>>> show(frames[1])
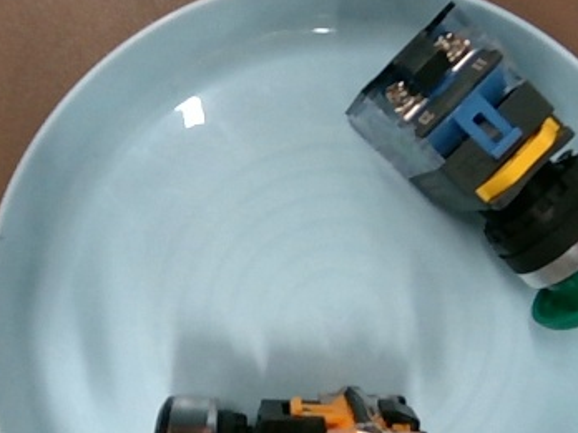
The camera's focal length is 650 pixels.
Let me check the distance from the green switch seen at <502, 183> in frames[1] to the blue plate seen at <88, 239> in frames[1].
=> About 10.9 cm
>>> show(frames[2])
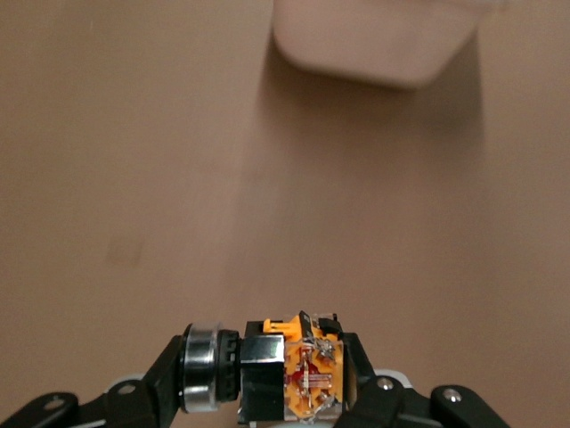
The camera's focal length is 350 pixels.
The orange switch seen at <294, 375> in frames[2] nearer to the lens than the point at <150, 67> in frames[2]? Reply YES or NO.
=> YES
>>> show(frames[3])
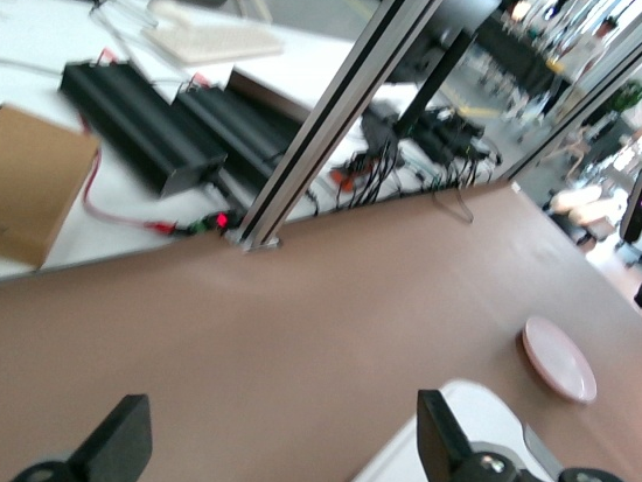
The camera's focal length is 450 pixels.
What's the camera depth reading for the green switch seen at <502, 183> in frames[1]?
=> About 14.4 cm
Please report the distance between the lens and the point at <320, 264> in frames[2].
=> About 31.5 cm
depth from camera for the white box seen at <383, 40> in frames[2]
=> About 31.0 cm
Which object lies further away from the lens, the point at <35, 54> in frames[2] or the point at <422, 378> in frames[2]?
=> The point at <35, 54> in frames[2]
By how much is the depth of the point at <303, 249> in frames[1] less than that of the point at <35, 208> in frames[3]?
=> 28.5 cm
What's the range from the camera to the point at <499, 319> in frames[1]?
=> About 18.0 cm
